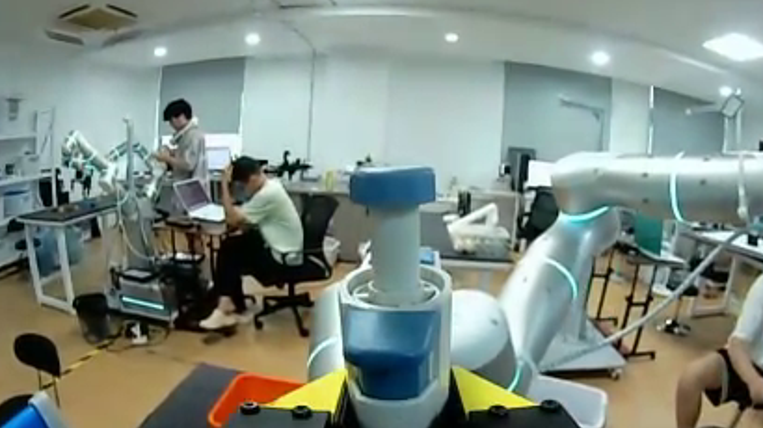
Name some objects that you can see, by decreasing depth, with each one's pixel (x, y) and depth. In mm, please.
black computer monitor: [518, 159]; 5059 mm
black office chair: [544, 211]; 3930 mm
black office chair: [311, 267]; 2620 mm
laptop: [192, 200]; 2488 mm
black trash can: [97, 324]; 1970 mm
orange plastic bin: [257, 387]; 635 mm

